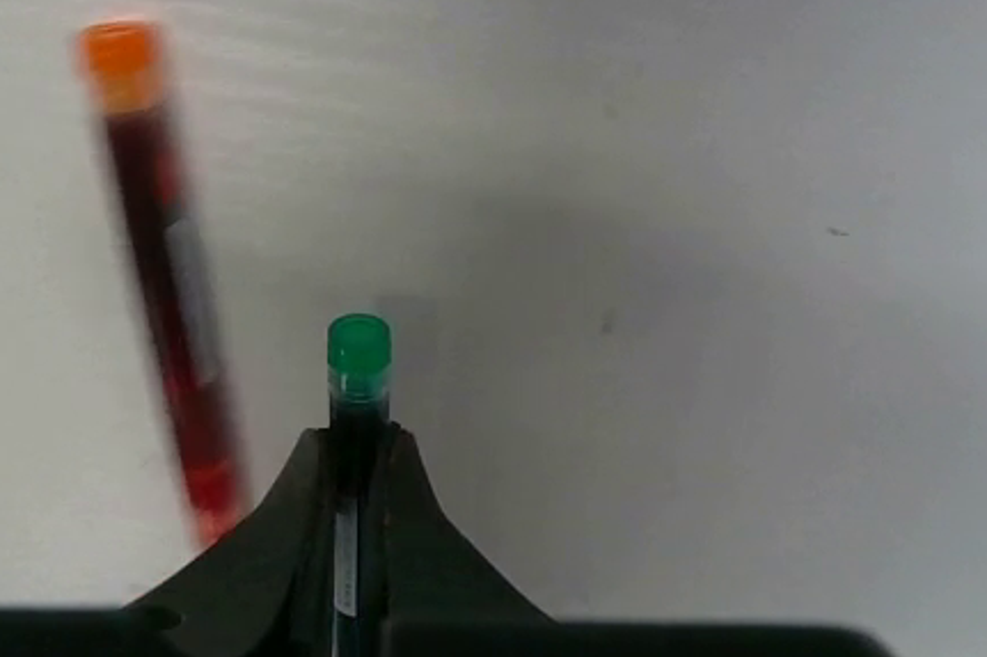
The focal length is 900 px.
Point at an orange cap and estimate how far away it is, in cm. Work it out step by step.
Pixel: (122, 62)
Opposite edges: (120, 21), (120, 111)
Size in the image = 111 - 21 = 90 px
Actual size: about 1.3 cm
Distance = focal length * actual size / size in the image = 900 * 1.3 / 90 = 13.0 cm
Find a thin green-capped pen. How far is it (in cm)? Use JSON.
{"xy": [358, 353], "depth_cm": 13.0}
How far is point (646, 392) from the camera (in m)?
0.155
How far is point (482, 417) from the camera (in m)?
0.160
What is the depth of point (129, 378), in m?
0.161
